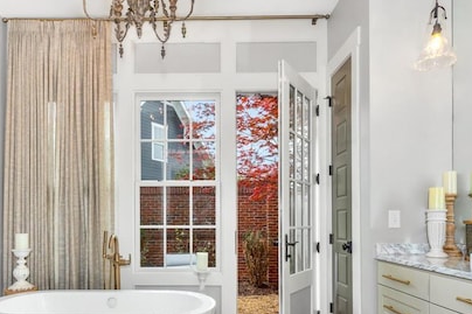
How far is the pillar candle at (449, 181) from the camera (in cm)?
240.6
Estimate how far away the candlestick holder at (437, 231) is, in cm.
238.7
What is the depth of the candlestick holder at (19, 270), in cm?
304.5
